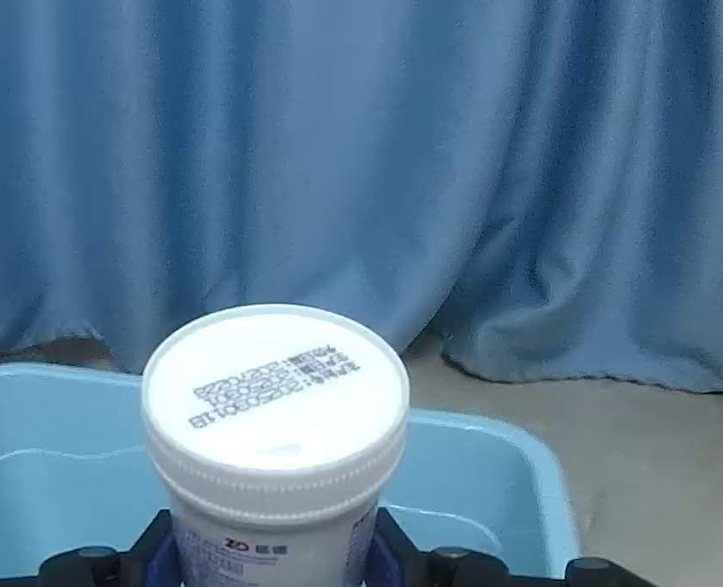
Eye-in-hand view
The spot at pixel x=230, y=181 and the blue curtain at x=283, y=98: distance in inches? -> Approx. 5.5 inches
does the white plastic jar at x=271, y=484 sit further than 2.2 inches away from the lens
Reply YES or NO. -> YES
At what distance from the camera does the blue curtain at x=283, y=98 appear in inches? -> Approx. 27.7 inches
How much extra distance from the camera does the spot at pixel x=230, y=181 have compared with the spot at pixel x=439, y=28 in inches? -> Approx. 6.1 inches
